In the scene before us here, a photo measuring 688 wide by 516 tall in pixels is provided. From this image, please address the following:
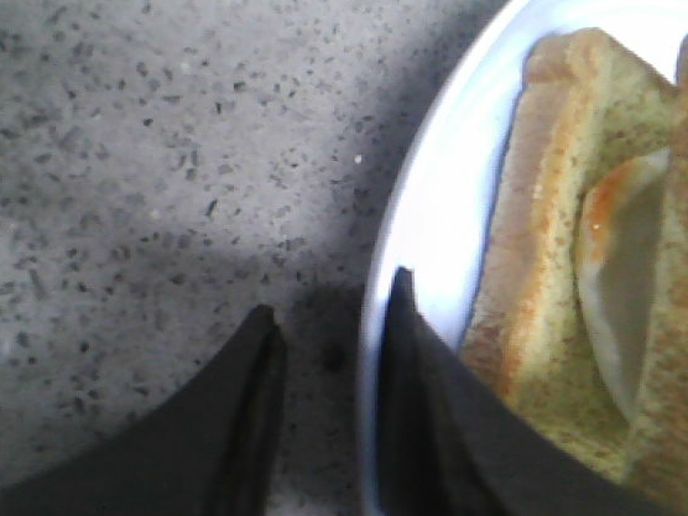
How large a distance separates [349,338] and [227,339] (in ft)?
0.096

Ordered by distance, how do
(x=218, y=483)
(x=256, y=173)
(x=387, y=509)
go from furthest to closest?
1. (x=256, y=173)
2. (x=387, y=509)
3. (x=218, y=483)

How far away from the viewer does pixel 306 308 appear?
0.461ft

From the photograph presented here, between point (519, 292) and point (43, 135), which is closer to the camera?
point (43, 135)

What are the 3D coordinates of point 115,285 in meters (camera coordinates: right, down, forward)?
(-0.046, 0.005, 0.122)

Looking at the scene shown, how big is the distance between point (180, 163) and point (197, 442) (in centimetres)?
6.9

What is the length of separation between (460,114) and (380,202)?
0.029 m

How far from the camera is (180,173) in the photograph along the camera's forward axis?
127mm

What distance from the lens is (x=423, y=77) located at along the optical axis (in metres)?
0.153

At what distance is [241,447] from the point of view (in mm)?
83

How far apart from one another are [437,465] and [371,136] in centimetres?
8.7

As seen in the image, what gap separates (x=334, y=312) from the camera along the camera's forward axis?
14.3 cm

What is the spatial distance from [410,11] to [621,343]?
0.303ft

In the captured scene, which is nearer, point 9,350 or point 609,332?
point 9,350

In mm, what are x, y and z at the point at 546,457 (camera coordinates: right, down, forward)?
(25, 24, 77)

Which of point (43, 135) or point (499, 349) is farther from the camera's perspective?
point (499, 349)

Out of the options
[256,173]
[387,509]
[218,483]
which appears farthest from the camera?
[256,173]

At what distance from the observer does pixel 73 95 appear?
117mm

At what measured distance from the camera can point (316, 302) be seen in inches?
5.57

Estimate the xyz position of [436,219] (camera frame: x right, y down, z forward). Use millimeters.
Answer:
(22, -9, 146)

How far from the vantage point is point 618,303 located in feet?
0.438

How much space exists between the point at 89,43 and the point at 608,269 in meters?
0.119

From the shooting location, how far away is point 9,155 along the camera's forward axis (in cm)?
11.3
